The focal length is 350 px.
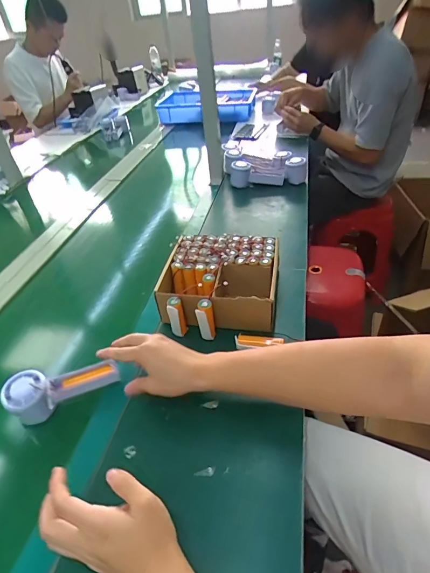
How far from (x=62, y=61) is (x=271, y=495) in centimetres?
239.1

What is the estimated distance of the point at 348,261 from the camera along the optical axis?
46.55 inches

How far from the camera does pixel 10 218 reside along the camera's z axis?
4.513ft

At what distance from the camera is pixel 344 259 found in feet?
3.88

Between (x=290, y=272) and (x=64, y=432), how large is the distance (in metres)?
0.48

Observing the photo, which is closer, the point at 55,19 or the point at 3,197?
the point at 3,197

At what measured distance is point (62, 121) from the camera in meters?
2.00

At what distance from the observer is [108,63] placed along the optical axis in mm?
2419

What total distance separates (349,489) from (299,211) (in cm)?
63.5

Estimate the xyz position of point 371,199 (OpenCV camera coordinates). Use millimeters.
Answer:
(689, -383, 1563)

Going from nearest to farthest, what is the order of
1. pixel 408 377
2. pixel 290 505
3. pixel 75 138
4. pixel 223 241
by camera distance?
pixel 408 377, pixel 290 505, pixel 223 241, pixel 75 138

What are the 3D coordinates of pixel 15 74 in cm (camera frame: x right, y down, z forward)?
(-114.9, -122.3, 204.8)

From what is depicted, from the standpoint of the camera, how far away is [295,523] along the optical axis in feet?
1.29

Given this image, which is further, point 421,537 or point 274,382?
point 421,537

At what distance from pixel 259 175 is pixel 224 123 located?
0.80 m

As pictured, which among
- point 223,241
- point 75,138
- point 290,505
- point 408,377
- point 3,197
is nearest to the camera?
point 408,377

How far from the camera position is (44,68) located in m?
2.05

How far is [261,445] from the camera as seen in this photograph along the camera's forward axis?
18.31 inches

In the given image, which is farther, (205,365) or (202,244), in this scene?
(202,244)

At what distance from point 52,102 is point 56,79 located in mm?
124

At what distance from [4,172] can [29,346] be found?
689 mm

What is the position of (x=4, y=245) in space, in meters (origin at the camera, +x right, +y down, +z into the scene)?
(-0.828, -0.160, 1.392)

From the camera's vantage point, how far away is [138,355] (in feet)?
1.52
